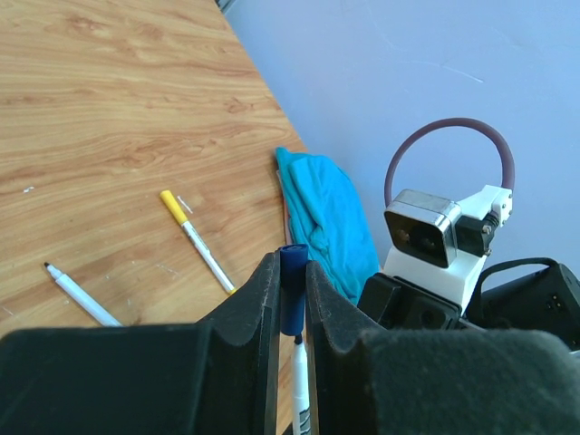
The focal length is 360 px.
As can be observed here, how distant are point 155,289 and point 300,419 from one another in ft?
0.734

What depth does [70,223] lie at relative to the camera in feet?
1.018

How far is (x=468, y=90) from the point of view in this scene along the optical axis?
24.78 inches

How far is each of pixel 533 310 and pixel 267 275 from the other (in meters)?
0.213

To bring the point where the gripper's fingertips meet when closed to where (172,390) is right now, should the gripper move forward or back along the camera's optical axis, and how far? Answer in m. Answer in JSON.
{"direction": "back", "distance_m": 0.115}

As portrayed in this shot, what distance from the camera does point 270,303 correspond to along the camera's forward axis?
0.098 meters

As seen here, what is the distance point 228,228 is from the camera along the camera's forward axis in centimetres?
45.8

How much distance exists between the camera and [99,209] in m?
0.337

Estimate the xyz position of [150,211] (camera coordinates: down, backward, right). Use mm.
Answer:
(-10, -380, -156)

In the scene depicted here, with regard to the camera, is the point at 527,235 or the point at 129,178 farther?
the point at 527,235

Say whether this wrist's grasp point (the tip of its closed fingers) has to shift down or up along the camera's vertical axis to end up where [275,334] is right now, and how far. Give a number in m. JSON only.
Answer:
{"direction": "down", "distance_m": 0.019}

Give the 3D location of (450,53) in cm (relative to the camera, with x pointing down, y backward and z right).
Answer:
(-29.8, -62.6, 27.7)

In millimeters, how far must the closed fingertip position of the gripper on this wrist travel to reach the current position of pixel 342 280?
396

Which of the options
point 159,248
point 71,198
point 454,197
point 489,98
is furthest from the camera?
point 454,197

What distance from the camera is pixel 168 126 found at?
1.514ft

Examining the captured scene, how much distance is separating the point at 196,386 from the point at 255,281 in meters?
0.073

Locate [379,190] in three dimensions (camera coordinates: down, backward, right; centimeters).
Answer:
(-6.4, -75.3, 17.8)

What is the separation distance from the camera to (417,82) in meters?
0.663

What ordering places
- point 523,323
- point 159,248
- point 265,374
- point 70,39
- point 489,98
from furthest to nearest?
point 489,98 → point 70,39 → point 159,248 → point 523,323 → point 265,374

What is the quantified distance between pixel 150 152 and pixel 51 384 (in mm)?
425

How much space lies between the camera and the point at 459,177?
2.215 feet

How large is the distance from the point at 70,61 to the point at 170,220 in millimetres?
212

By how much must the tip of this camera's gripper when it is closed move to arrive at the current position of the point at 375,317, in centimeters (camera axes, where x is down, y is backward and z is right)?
(4.2, -7.0, 5.0)

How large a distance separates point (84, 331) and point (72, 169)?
0.362m

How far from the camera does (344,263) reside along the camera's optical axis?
580 mm

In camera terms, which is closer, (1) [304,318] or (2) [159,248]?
(1) [304,318]

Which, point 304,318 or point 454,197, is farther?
point 454,197
